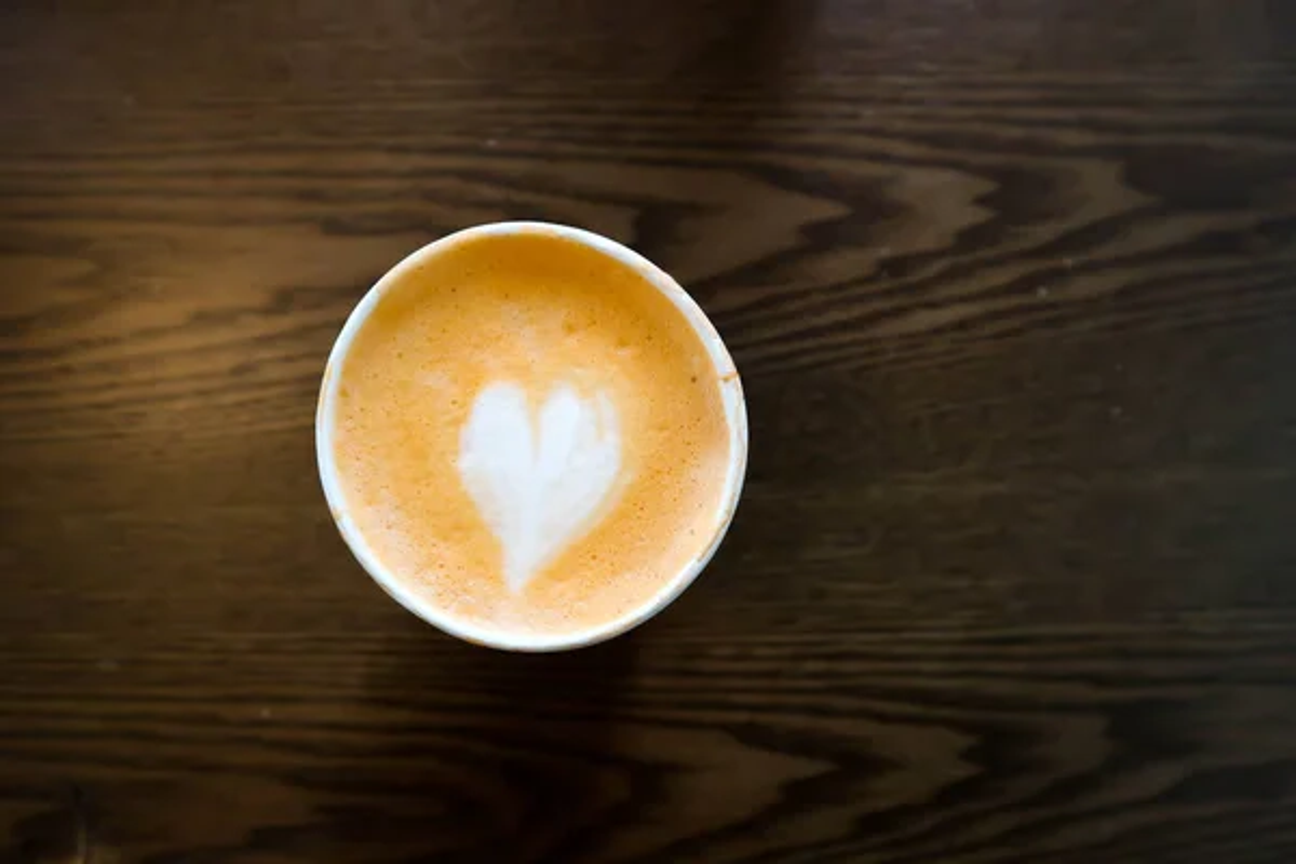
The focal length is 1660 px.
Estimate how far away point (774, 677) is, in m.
0.368
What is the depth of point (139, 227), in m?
0.371
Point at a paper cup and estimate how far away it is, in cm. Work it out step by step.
Location: (497, 633)
Edges: (329, 500), (739, 392)
Size in pixels = sqrt((739 - 329)^2 + (500 - 392)^2) = 424 px
Real size: about 8.5 cm
Distance from the camera = focal length * real size / size in pixels = 1660 * 8.5 / 424 = 33.3 cm
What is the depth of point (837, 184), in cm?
37.2
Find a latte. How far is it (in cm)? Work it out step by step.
Location: (530, 435)
Edges: (366, 301), (694, 573)
Size in pixels = sqrt((694 - 366)^2 + (573 - 301)^2) = 426 px
Real size: about 8.8 cm
Distance from the camera = focal length * real size / size in pixels = 1660 * 8.8 / 426 = 34.3 cm
